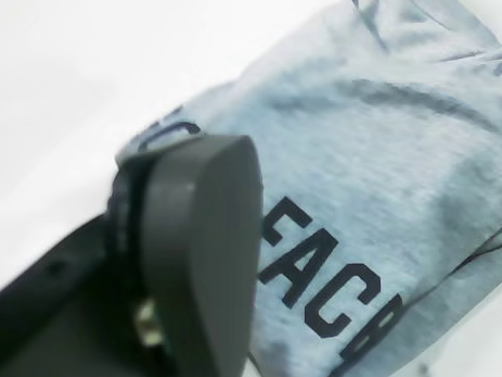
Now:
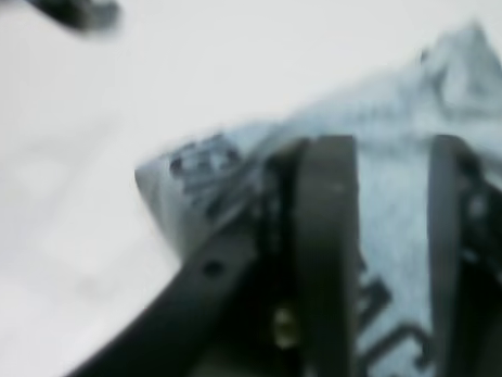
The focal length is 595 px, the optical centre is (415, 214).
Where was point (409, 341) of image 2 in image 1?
[353, 280]
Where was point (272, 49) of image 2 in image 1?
out of view
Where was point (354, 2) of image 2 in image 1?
out of view
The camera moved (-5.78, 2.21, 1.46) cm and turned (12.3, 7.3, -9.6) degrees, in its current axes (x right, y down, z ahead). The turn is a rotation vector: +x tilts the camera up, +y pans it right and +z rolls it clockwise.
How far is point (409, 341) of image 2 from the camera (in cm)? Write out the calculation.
In image 1: (353, 280)
Lens distortion: small
Without the rotation = (353, 280) rotated by (-12.3, -7.3, 9.6) degrees = (248, 398)
Disparity in x = 248 - 409 = -161 px
Pixels from centre = 248 - 415 = -167 px
Depth = (focal length * move right - pixels from centre * move ahead) / disparity = (595 * (-5.78) - (-167) * 1.46) / (-161) = (-3439.1 - (-243.82)) / (-161) = -3195.28 / (-161) = 19.8 cm
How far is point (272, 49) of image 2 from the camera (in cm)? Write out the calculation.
In image 1: out of view, so can't triangulate
Estimated depth ≈ 36.7 cm
